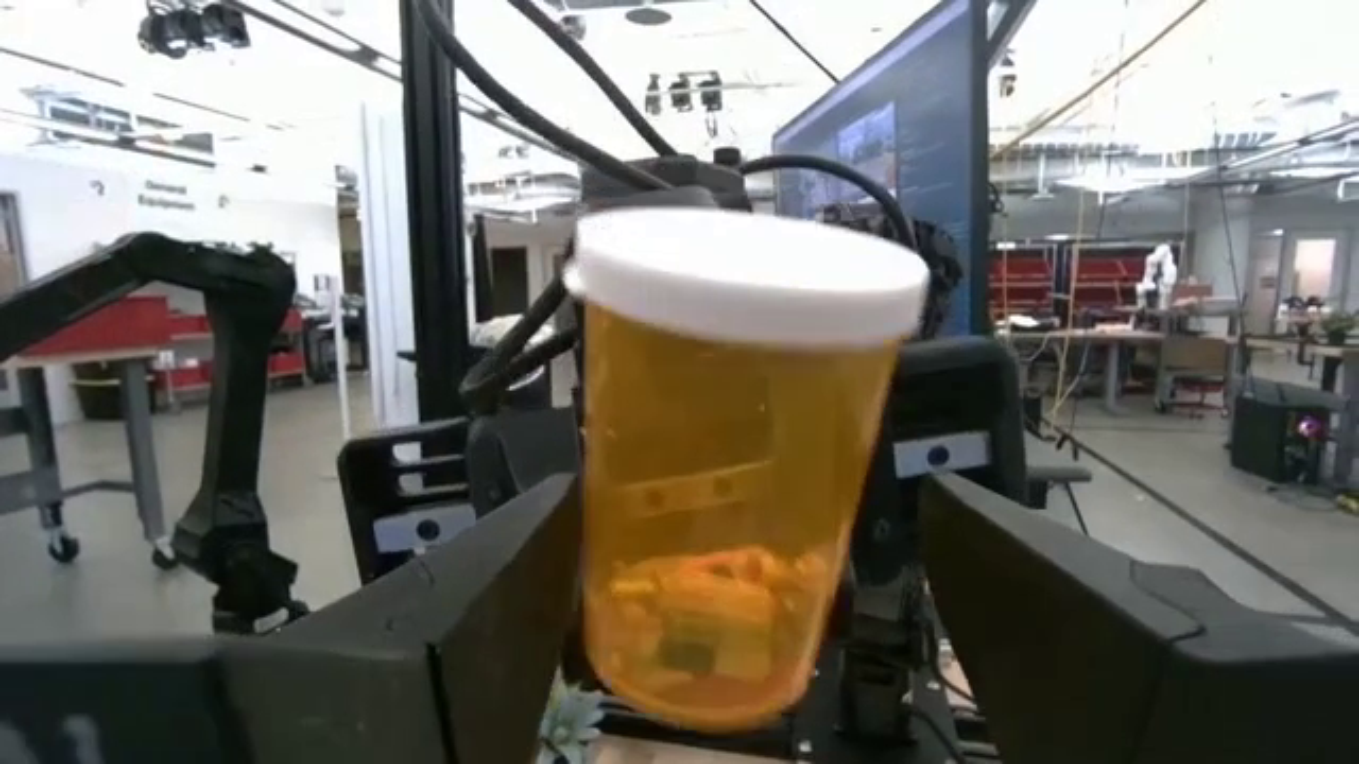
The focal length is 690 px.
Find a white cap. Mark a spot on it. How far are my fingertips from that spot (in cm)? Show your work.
Where the fingertips would meet: at (756, 502), depth ≈ 10.9 cm
White cap: at (733, 276), depth ≈ 8.0 cm
Forward = object depth − fingertip depth = 8.0 − 10.9 = -2.9 cm
Right of the fingertips ≈ -0.5 cm
Down from the fingertips ≈ -3.1 cm
Distance = √(forward² + right² + down²) = √((-2.9)² + (-0.5)² + (-3.1)²) = 4.3 cm
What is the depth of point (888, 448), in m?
0.181
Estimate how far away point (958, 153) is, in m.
0.721
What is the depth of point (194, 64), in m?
4.362
